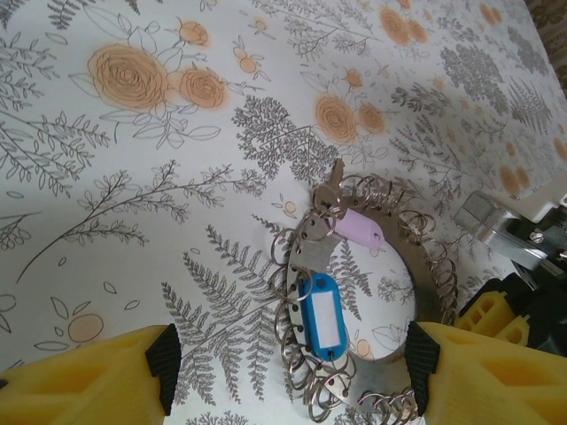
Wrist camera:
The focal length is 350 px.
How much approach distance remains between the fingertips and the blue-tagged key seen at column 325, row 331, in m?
0.075 meters.
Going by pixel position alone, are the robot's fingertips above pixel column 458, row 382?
Yes.
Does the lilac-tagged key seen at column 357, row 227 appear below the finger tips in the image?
No.
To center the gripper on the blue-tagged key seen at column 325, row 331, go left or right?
Right.
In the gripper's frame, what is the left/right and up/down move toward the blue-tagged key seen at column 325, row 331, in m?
Right 0.020 meters; down 0.072 meters.
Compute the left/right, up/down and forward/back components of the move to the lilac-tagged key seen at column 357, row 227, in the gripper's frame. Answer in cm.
Right 4.7 centimeters; down 4.2 centimeters; forward 14.2 centimeters.
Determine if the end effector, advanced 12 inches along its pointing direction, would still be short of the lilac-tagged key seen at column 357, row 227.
No.
